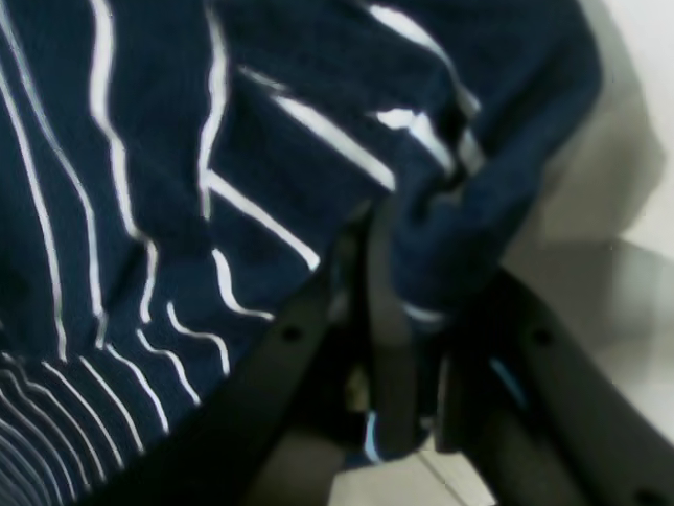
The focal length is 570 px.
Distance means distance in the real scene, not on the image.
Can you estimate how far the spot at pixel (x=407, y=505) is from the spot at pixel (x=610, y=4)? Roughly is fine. It's about 144 millimetres.
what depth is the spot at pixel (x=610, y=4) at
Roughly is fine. 88 millimetres, roughly.
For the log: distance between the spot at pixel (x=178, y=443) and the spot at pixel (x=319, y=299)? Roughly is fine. Straight line: 33 millimetres.
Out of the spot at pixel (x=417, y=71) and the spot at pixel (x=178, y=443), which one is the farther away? That's the spot at pixel (x=417, y=71).
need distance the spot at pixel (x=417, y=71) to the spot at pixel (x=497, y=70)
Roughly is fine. approx 16 millimetres
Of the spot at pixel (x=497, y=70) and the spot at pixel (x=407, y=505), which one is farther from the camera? It would be the spot at pixel (x=407, y=505).
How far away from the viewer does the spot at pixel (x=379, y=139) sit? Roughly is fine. Its depth is about 113 millimetres.
